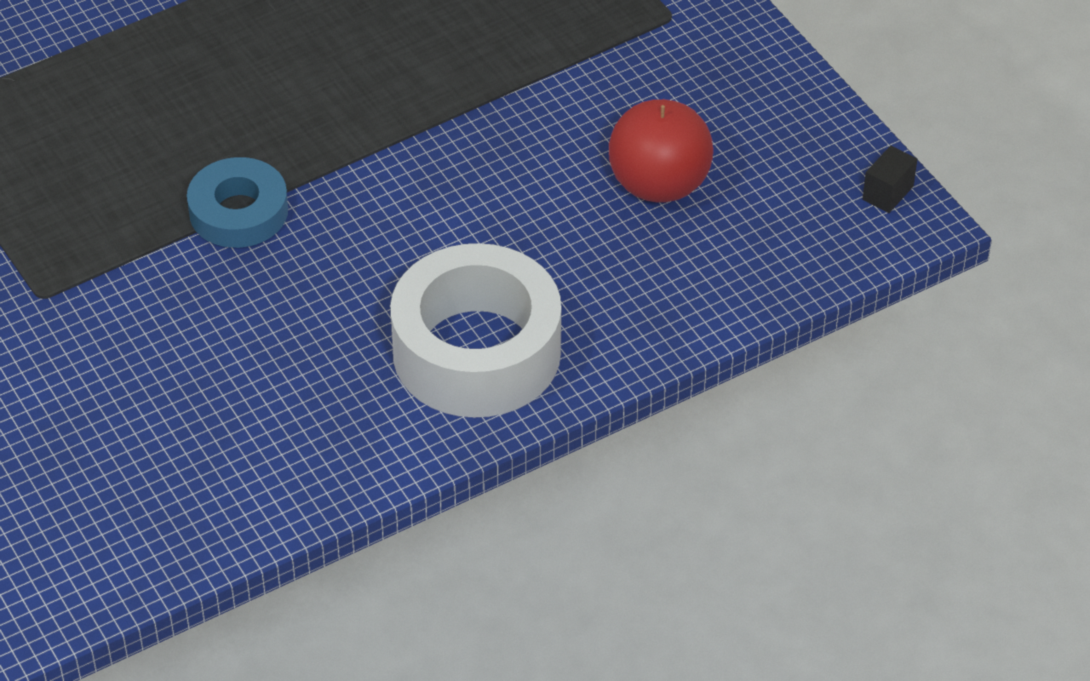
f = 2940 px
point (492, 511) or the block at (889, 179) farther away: Point (492, 511).
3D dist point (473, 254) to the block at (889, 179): 0.31 metres.
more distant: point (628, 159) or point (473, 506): Point (473, 506).
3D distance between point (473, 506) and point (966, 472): 0.49 metres.
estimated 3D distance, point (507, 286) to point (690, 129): 0.18 metres.
